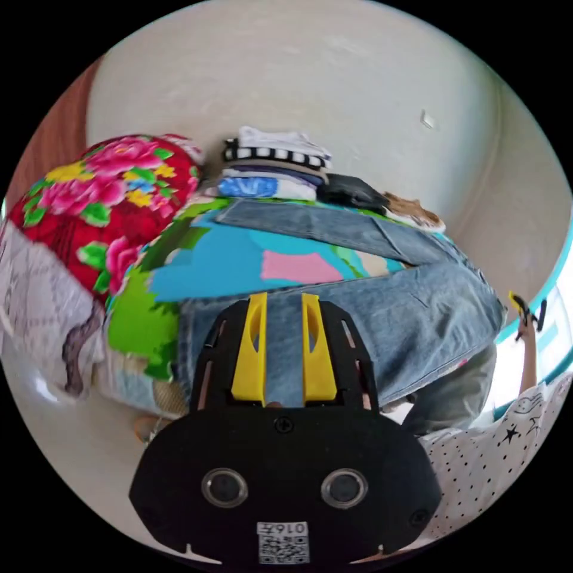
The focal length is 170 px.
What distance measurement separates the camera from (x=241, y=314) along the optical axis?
9.7 centimetres

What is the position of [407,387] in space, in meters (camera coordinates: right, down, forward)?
(0.223, 0.182, 0.242)

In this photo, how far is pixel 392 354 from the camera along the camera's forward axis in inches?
10.84

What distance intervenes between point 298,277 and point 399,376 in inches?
11.34

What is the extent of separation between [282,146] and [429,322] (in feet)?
2.604

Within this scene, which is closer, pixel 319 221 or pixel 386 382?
pixel 386 382

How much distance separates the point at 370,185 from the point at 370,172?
0.095 m

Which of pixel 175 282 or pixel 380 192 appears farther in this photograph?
pixel 380 192

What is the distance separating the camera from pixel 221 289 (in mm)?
312

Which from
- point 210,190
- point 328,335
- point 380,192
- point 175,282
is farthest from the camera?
point 380,192

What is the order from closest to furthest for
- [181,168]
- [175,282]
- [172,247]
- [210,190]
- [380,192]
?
[175,282] → [172,247] → [181,168] → [210,190] → [380,192]

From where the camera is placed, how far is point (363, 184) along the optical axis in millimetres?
842

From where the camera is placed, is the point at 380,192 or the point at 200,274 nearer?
the point at 200,274

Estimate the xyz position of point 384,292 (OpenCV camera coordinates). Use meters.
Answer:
(0.222, 0.002, 0.361)

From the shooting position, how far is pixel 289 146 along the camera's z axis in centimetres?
54.7

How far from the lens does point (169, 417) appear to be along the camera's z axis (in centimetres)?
19.2

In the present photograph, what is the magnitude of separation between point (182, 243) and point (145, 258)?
106 mm

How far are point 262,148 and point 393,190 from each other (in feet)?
3.396

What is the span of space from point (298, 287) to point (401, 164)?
1.294 metres

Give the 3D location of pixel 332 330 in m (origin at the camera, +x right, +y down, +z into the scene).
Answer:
(0.023, 0.021, 0.089)

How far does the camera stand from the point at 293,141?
62.6 centimetres

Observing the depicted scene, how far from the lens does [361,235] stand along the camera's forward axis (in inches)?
21.18

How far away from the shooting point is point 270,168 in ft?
1.927
